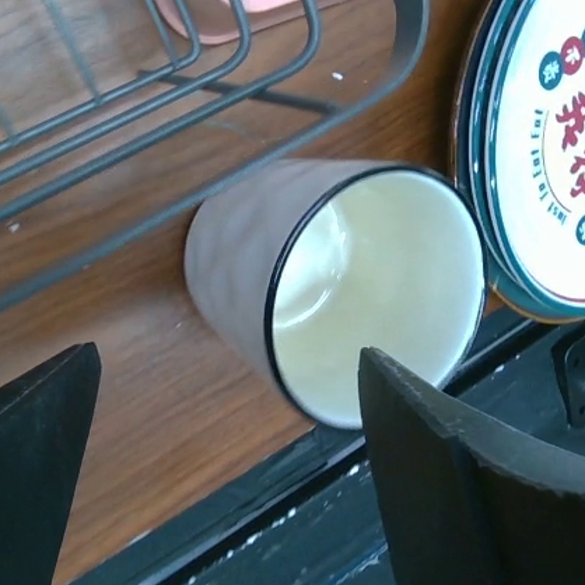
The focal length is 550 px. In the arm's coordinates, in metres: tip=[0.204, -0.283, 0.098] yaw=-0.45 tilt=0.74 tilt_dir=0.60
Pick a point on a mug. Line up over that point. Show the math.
Mug: at (353, 286)
Where the gripper would land: (146, 284)
Gap right in the image ≈ 0.087 m
Gap up in the image ≈ -0.005 m
Image right, in the arm's axes = (cos(yaw), sin(yaw)) = (cos(-0.45), sin(-0.45)) = (0.900, -0.435)
Image up, in the arm's axes = (-sin(yaw), cos(yaw)) = (0.435, 0.900)
Move = gap right × image right + gap up × image up = 0.087 × (0.900, -0.435) + (-0.005) × (0.435, 0.900) = (0.076, -0.042) m
New position = tip + move = (0.204, -0.283) + (0.076, -0.042) = (0.280, -0.325) m
Length of the move = √(0.076² + (-0.042)²) = 0.087 m
Lined up before the move (within 0.02 m)? 0.087 ≥ 0.02, so no
